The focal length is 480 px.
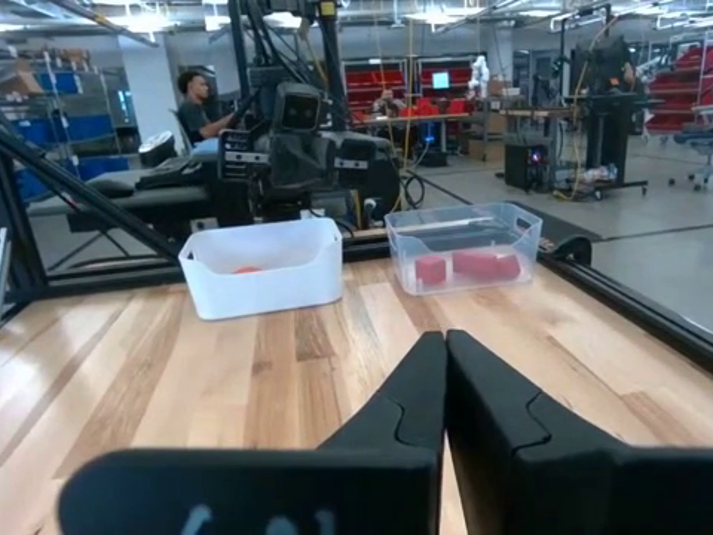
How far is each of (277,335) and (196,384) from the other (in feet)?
0.361

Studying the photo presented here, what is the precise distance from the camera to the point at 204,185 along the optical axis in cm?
116.4

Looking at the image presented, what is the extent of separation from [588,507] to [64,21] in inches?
222.29

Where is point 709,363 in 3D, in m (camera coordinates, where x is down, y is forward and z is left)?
(0.087, 0.404, -0.318)

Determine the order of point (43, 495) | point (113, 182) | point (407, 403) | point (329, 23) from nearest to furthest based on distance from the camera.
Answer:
point (407, 403) < point (43, 495) < point (113, 182) < point (329, 23)

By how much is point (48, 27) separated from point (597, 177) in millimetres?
5256

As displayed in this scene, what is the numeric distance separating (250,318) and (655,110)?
5.656 m

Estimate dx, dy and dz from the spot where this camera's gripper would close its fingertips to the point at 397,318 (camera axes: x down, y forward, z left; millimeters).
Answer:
(41, 456, -29)

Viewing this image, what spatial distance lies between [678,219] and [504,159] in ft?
6.312

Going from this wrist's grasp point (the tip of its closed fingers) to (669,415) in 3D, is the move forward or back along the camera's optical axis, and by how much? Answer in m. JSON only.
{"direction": "forward", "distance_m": 0.248}

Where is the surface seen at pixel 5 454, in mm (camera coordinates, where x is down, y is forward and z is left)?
(147, 399, 276)

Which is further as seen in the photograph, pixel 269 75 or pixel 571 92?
pixel 571 92

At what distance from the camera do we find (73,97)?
15.291ft

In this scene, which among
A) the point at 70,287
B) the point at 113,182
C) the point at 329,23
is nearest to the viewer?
the point at 70,287

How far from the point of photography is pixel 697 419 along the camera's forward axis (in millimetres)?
346

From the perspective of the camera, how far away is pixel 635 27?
4.520 meters

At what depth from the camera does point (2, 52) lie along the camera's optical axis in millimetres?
4384

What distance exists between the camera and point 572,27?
179.67 inches

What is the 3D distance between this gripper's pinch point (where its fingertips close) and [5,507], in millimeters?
379

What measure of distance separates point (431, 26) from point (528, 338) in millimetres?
4965

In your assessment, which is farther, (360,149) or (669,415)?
(360,149)

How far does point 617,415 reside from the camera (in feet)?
1.188

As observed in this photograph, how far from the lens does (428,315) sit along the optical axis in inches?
22.24

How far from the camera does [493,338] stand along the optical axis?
1.639 feet

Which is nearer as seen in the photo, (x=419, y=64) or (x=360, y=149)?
(x=360, y=149)

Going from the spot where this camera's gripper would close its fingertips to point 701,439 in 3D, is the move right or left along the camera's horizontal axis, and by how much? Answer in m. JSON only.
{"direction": "right", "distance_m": 0.233}

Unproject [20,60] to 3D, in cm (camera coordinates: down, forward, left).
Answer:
(-181.2, 444.8, 293.1)
